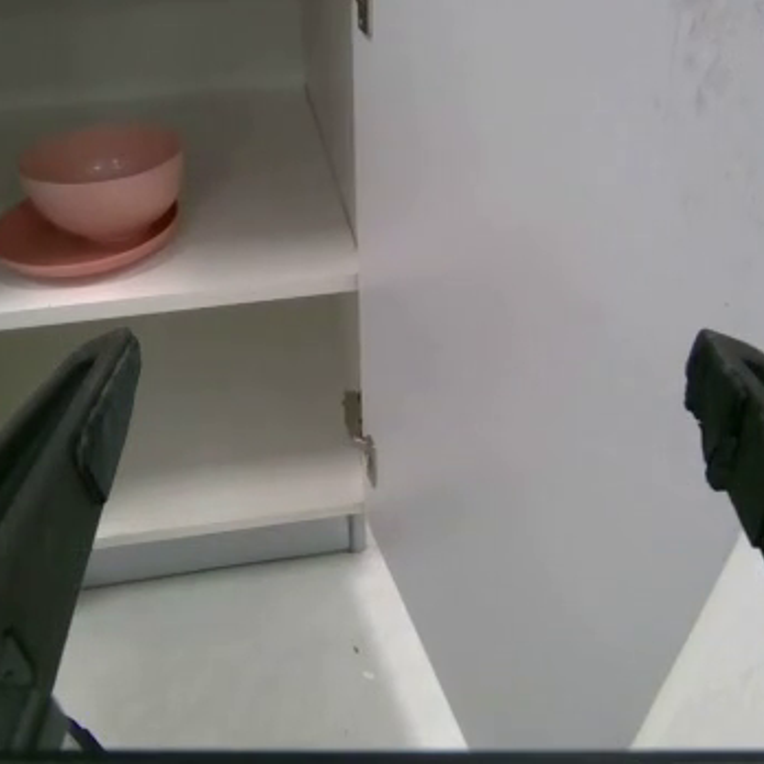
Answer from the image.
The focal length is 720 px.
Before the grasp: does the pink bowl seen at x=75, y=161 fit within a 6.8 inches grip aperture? Yep
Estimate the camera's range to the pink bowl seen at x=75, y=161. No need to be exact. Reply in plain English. The camera is 26 inches from the pink bowl seen at x=75, y=161.
